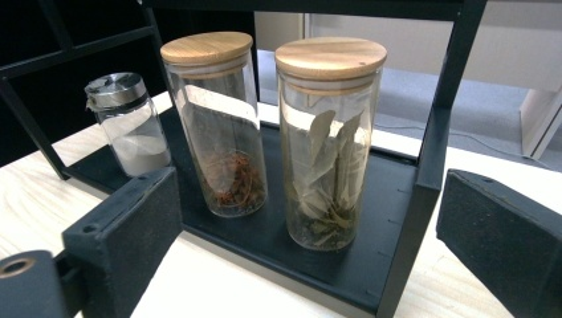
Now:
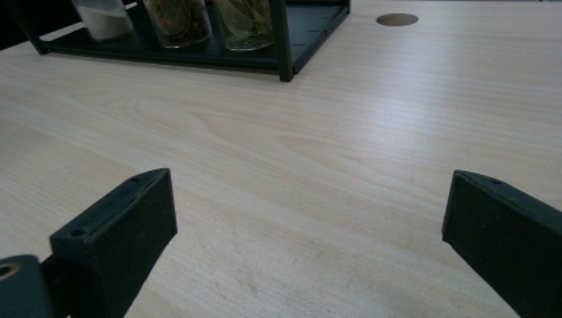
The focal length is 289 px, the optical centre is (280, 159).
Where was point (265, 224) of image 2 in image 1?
out of view
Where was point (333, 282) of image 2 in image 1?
out of view
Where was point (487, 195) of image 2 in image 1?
on the gripper
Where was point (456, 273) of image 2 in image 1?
out of view
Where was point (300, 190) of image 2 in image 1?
out of view
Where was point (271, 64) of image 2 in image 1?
[361, 305]
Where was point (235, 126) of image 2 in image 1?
out of view
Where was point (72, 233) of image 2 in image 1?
on the gripper
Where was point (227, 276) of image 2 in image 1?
out of view
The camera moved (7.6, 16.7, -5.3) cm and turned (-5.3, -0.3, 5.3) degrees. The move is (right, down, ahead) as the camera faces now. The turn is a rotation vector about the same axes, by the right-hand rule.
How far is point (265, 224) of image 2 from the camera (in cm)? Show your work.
Same point in image 1: out of view, so can't triangulate
Depth ≈ 15.2 cm
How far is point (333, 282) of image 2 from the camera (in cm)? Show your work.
Same point in image 1: out of view, so can't triangulate
Depth ≈ 12.5 cm
